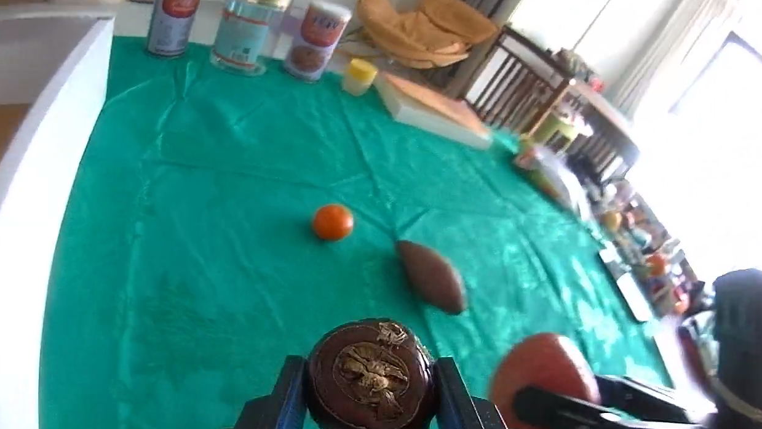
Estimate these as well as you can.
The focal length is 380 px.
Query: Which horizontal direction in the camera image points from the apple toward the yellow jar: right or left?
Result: Left.
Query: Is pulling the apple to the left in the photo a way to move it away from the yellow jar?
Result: No.
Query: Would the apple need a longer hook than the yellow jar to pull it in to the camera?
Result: No.
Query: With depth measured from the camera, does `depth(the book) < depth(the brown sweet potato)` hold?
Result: No.
